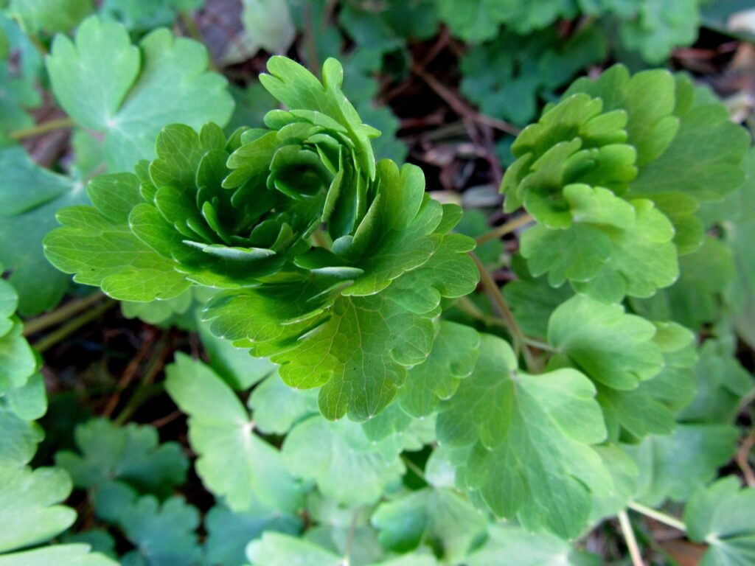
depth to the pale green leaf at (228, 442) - 8.9 in
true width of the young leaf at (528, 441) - 1.7 in
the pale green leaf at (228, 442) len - 1.9 in
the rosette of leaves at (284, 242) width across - 2.8 in
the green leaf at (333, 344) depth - 6.4 in
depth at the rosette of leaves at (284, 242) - 6.4 in
